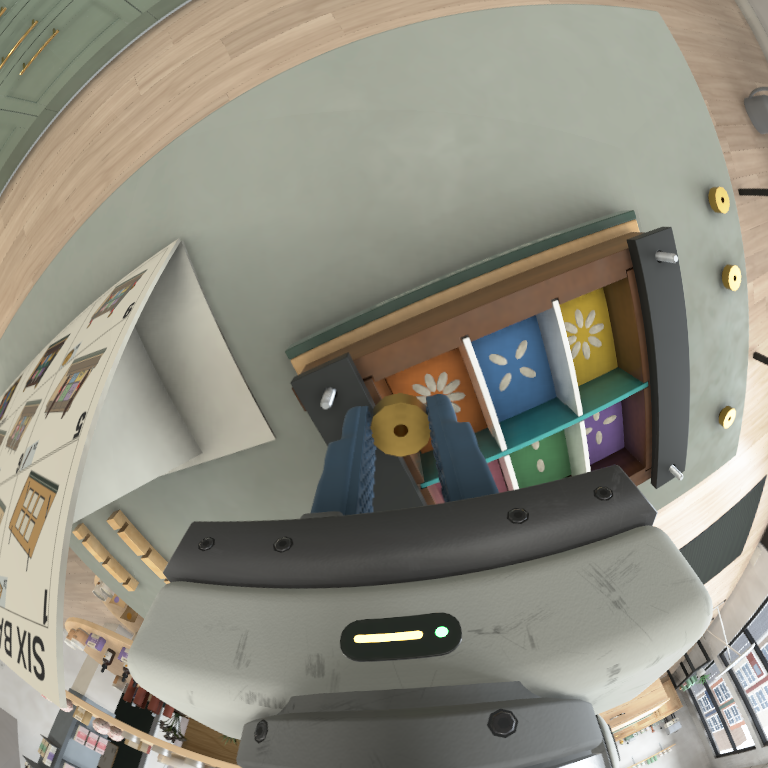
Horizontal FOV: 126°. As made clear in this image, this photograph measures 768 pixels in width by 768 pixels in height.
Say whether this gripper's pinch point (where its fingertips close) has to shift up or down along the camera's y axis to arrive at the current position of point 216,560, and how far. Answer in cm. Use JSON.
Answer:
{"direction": "down", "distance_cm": 2.3}

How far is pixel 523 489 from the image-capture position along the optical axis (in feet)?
0.236

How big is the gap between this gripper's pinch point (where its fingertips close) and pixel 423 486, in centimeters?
9.8

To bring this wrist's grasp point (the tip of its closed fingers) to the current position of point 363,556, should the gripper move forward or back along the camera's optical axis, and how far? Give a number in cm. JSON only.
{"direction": "back", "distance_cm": 10.0}

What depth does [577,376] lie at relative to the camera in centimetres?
24.7

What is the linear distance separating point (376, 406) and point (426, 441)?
2.8 centimetres

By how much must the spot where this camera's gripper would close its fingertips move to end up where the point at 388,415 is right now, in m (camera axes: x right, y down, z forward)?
(-0.006, -0.003, -0.012)

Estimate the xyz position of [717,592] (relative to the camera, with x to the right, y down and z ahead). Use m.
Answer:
(3.829, 2.394, 2.149)

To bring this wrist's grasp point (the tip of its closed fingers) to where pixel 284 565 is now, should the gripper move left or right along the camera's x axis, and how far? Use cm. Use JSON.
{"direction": "left", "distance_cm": 2.8}

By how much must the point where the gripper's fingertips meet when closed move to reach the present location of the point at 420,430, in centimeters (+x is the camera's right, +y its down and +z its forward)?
(0.9, 0.4, -0.9)

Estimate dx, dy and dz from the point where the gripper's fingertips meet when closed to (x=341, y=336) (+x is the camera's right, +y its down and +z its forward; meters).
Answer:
(-0.038, -0.050, 0.083)

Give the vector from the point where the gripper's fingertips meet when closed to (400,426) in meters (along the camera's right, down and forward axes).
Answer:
(0.000, 0.004, 0.002)

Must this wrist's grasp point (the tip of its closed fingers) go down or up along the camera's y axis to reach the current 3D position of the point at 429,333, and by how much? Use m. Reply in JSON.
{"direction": "up", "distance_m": 0.046}

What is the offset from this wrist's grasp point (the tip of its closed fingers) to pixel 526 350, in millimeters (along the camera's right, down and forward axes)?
(96, -41, 76)

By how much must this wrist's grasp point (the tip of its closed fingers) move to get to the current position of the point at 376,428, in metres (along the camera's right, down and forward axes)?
(-0.011, 0.003, -0.009)

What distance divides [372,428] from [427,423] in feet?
0.080

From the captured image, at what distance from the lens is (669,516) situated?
1495mm

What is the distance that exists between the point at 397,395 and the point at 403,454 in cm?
2.8

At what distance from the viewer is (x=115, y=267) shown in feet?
0.786

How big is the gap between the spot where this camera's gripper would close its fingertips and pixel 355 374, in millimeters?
48
